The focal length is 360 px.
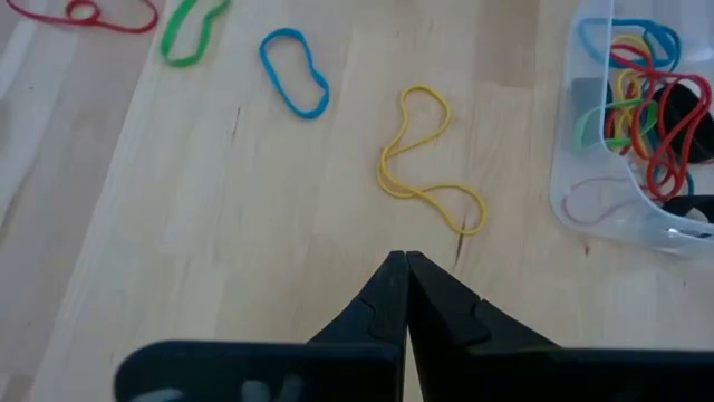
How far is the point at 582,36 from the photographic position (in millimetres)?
280

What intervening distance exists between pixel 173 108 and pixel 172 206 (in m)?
0.07

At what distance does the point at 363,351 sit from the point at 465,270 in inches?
8.36

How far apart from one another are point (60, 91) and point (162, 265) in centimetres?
14.2

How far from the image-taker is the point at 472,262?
0.23 m

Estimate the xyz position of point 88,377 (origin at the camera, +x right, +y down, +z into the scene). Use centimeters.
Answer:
(-15.6, 10.0, 20.6)

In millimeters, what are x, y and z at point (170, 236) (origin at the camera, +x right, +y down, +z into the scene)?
(-120, 20, 227)

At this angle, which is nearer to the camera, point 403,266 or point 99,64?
point 403,266

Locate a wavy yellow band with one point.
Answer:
(385, 166)

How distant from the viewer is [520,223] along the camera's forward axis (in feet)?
0.80

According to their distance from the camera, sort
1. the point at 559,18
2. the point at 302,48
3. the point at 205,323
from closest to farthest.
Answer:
the point at 205,323
the point at 302,48
the point at 559,18

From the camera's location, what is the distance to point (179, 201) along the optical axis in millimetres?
232

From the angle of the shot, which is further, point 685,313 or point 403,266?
point 685,313

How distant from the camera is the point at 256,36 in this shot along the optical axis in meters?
0.26

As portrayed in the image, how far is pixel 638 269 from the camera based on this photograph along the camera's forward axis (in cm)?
24.2

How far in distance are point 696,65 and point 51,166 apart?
1.547 ft

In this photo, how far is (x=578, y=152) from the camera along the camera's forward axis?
0.845ft

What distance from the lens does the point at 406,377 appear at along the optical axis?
215 mm
